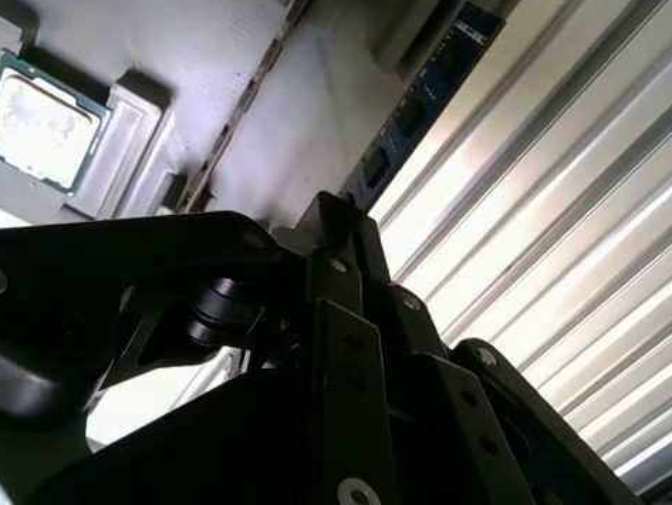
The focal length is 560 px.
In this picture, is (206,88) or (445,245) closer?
(206,88)

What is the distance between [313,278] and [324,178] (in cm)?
10.4

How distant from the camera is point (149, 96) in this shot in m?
0.182

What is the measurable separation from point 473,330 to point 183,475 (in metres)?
0.203

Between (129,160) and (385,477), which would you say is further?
(129,160)

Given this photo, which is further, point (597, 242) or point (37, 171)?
point (597, 242)

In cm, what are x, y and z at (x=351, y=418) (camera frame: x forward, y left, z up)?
(7.4, -0.2, -2.2)

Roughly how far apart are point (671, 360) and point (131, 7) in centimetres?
27.1

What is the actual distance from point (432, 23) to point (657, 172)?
4.26 inches

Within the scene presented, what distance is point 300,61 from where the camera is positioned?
18.6 centimetres

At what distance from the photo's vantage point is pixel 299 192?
0.210m

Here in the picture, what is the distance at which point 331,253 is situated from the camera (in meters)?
0.121

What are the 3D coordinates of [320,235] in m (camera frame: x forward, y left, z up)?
(0.132, 0.004, 0.004)

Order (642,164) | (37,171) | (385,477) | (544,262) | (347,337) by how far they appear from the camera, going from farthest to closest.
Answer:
(544,262)
(642,164)
(37,171)
(347,337)
(385,477)

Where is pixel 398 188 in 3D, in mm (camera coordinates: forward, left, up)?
(216, -24, 24)

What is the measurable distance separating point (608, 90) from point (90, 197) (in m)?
0.187

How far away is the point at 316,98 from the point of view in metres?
0.193

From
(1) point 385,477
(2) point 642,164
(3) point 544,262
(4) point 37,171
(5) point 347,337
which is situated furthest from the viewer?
(3) point 544,262

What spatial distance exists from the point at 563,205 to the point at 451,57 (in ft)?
0.356

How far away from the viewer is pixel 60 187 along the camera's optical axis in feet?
0.628

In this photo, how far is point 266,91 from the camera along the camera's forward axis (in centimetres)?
19.0

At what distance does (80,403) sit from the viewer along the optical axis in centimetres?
7.0

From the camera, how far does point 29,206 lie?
0.677 feet
